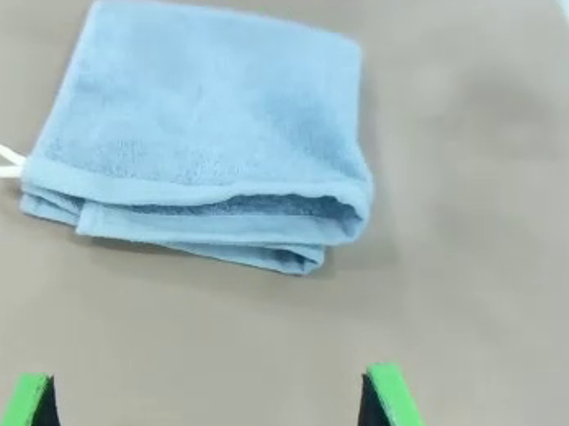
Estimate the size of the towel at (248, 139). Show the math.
True size ≈ 19.0 cm
Edge pixels: (55, 103), (363, 161)
Size in the image = √((363 − 55)² + (161 − 103)²) = 313 px
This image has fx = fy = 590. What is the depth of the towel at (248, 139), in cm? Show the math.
Distance = focal length × true size / size in the image = 590 × 19.0 / 313 = 35.8 cm
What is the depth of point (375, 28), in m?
0.431
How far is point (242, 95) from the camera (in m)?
0.369
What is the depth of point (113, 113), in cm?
35.9
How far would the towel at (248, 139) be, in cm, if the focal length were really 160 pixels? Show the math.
Distance = focal length × true size / size in the image = 160 × 19.0 / 313 = 9.7 cm
